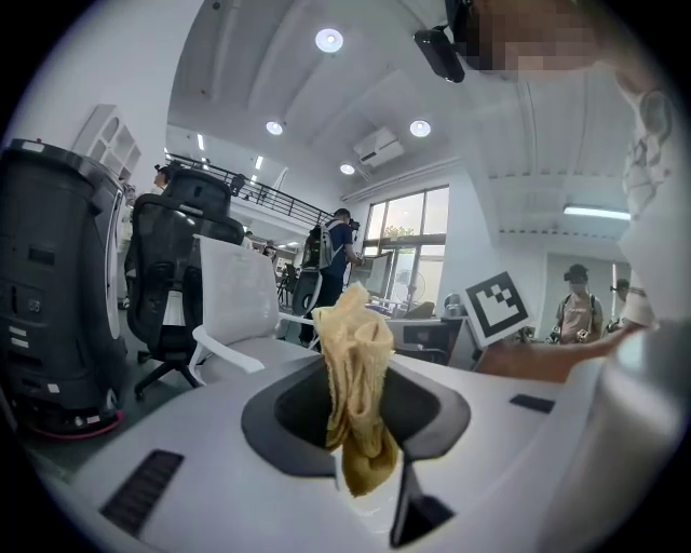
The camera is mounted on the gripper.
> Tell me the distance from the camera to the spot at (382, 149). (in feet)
13.3 ft.
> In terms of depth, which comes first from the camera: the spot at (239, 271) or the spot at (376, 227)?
Looks like the spot at (239, 271).
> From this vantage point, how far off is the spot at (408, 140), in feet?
About 12.0 ft from the camera.
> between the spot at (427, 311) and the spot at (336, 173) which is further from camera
The more distant is the spot at (336, 173).
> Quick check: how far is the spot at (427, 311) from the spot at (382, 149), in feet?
I'd say 15.9 ft.
